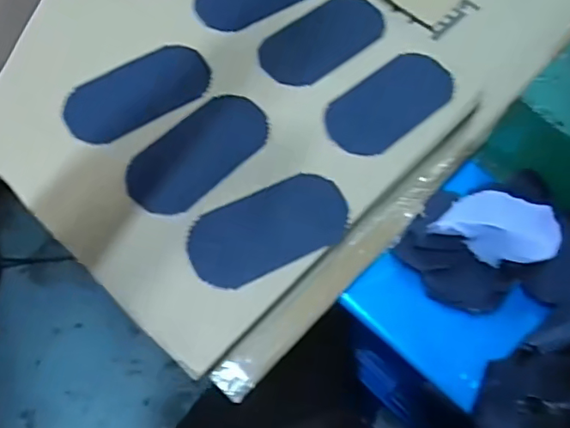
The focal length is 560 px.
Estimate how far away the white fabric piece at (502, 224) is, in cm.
47.0
